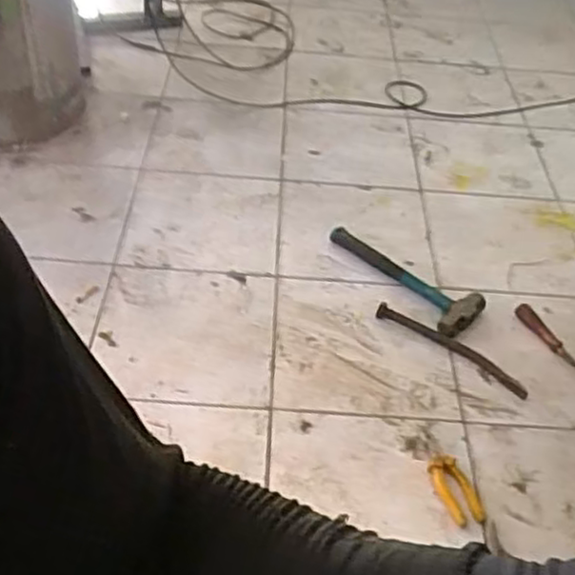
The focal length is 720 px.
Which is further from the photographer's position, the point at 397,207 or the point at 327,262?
the point at 397,207

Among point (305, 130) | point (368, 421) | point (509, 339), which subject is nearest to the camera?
point (368, 421)

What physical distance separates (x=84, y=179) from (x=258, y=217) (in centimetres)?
41.3

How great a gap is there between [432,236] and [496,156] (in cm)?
44.9

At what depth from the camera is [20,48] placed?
1.561m

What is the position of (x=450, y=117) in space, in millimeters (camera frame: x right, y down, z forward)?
(423, -441, 1871)

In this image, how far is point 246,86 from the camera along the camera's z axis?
6.492 feet

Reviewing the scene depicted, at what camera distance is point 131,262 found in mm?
1392

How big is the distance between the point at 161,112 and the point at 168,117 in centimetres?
2.9

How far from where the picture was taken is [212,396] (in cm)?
116.2

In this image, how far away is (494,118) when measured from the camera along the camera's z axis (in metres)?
1.929

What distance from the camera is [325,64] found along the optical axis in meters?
2.114

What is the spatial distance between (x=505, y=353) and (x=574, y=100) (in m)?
1.040

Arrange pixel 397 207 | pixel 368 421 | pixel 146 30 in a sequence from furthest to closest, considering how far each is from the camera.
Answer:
1. pixel 146 30
2. pixel 397 207
3. pixel 368 421

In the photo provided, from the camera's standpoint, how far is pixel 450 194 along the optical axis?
5.409 feet

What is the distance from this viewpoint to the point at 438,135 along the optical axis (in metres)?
1.815

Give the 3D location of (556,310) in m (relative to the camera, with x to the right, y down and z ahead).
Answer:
(0.516, 0.045, 1.385)

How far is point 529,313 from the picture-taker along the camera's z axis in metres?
1.381

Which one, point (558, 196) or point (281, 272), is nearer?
point (281, 272)

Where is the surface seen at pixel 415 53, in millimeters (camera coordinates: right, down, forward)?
(386, -705, 2175)

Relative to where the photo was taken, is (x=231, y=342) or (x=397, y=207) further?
(x=397, y=207)

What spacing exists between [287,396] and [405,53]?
137.8 cm

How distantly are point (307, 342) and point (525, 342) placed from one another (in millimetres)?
405
